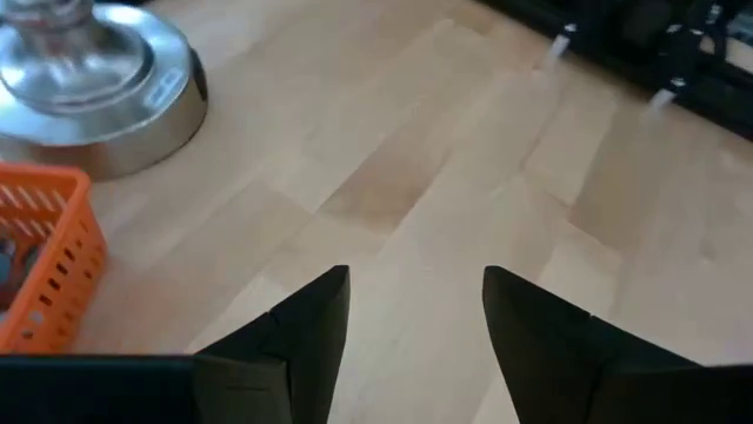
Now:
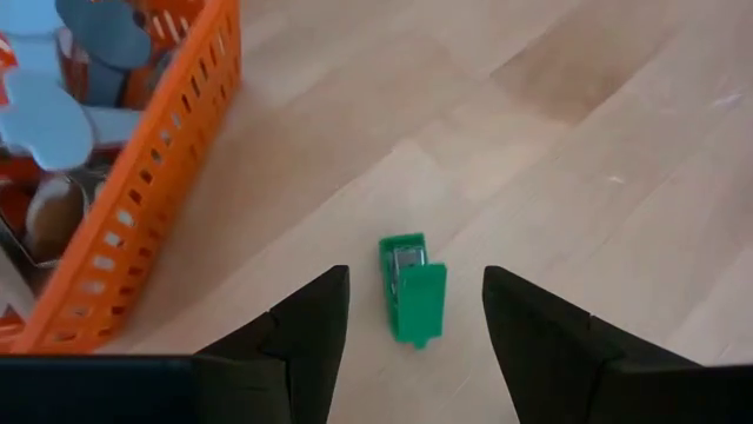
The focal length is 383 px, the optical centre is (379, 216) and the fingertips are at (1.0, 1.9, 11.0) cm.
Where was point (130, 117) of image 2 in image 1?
out of view
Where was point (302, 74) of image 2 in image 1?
[164, 239]
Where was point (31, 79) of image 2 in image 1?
out of view
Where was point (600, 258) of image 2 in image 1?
[421, 334]
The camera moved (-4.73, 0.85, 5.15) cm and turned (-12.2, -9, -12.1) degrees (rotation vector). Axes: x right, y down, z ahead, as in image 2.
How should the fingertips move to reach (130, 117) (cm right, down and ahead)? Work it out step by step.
Match in image 1: out of view, so can't triangulate
Depth: about 13.2 cm
Right of the camera = (x - centre x) * depth / focal length = (130 - 379) * 13.2 / 383 = -8.6 cm
Down from the camera = (y - centre y) * depth / focal length = (117 - 216) * 13.2 / 383 = -3.4 cm
Offset = (right, down, depth) - fingertips = (-8.6, -3.4, 13.2) - (1.0, 1.9, 11.0) = (-9.6, -5.3, 2.2) cm
Between the fingers? no
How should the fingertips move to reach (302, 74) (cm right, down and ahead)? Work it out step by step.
Match in image 1: (164, 239)
Lens distortion: small
Without the rotation = (164, 239) rotated by (12.2, 9, 12.1) degrees = (242, 121)
Parallax in x = 242 - 302 = -60 px
Pixels from centre = 242 - 379 = -137 px
Depth = (focal length * move right - pixels from centre * move ahead) / parallax = (383 * (-4.73) - (-137) * 5.15) / (-60) = (-1811.59 - (-705.55)) / (-60) = -1106.04 / (-60) = 18.4 cm
Right of the camera = (x - centre x) * depth / focal length = (302 - 379) * 18.4 / 383 = -3.7 cm
Down from the camera = (y - centre y) * depth / focal length = (74 - 216) * 18.4 / 383 = -6.8 cm
Offset = (right, down, depth) - fingertips = (-3.7, -6.8, 18.4) - (1.0, 1.9, 11.0) = (-4.7, -8.7, 7.4) cm
Between the fingers? no
